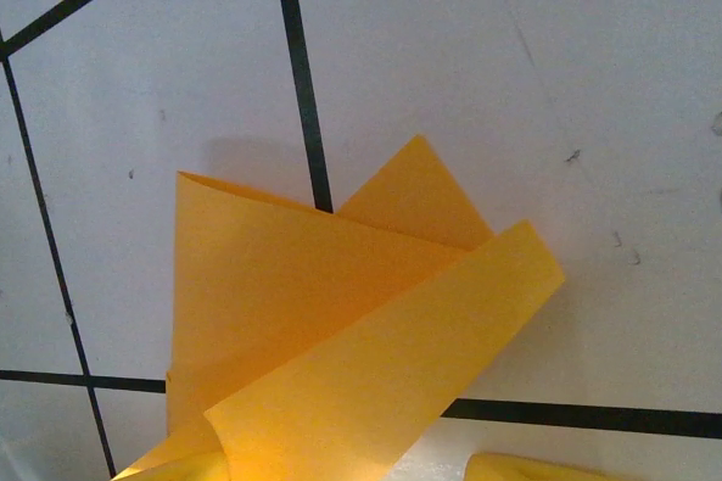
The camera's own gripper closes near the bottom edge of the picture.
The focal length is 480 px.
- If the end effector travels 0.022 metres straight along where it's pointed, does it stop short of the orange-yellow paper sheet located at (380, 274)? (Y/N)
- N
- To center the orange-yellow paper sheet located at (380, 274) on the gripper's axis, what sideways and vertical motion is required? Measure in metres.
- 0.005 metres right, then 0.038 metres up
